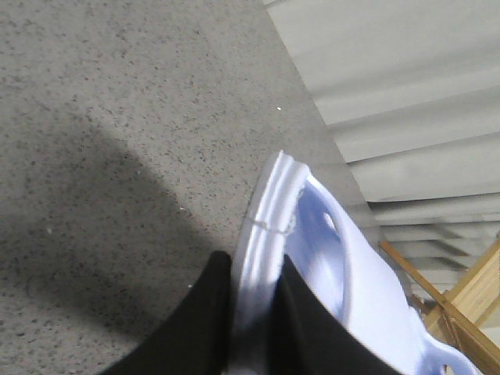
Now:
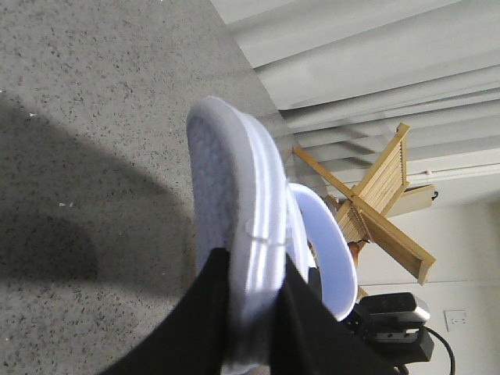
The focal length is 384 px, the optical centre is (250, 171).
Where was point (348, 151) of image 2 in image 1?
[438, 250]
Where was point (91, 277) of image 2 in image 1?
hidden
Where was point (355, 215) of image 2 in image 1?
[445, 322]
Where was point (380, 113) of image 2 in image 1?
[477, 216]
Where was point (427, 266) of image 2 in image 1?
out of view
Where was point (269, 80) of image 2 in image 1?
[362, 175]
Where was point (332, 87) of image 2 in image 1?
[426, 186]
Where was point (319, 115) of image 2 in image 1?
[409, 210]
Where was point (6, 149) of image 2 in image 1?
[163, 235]
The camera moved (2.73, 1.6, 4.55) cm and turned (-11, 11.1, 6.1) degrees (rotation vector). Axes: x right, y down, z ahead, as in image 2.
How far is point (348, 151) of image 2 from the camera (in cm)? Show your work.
In image 1: (438, 250)
Lens distortion: small
With the camera's turn undone = (438, 250) rotated by (11, -11.1, -6.1) degrees = (353, 157)
Disparity in y = 157 - 151 = 6 px, too small to triangulate
Estimated depth ~ 118.1 cm
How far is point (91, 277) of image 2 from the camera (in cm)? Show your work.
In image 1: hidden, so can't triangulate
Estimated depth ~ 28.1 cm
